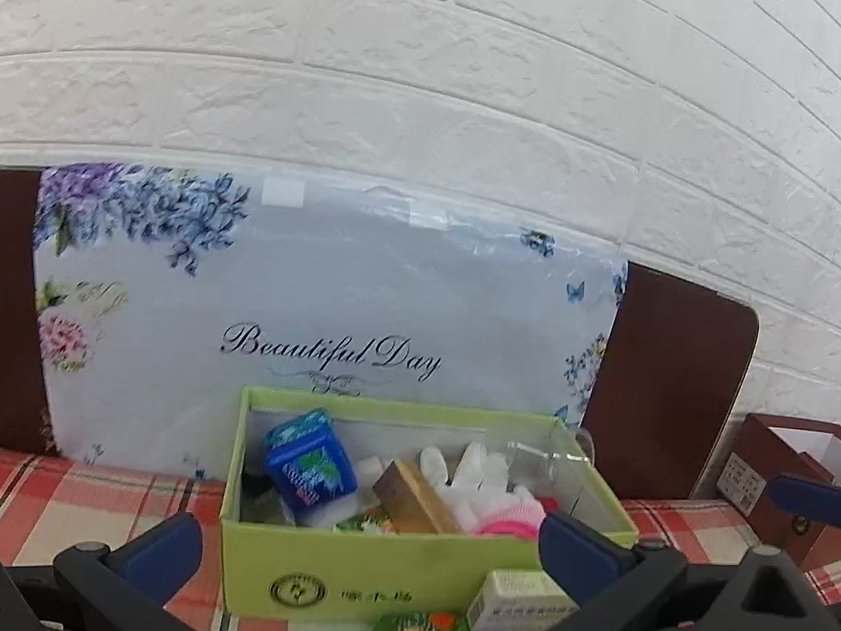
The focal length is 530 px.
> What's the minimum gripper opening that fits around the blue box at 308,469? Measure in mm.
Around 57mm across.
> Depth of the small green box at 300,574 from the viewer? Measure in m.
About 0.305m.
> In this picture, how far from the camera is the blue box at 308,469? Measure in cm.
Depth: 37.4cm.
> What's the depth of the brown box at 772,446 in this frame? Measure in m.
I'd estimate 0.479m.
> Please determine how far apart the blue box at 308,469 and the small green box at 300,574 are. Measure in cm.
Best guess: 8.8cm.
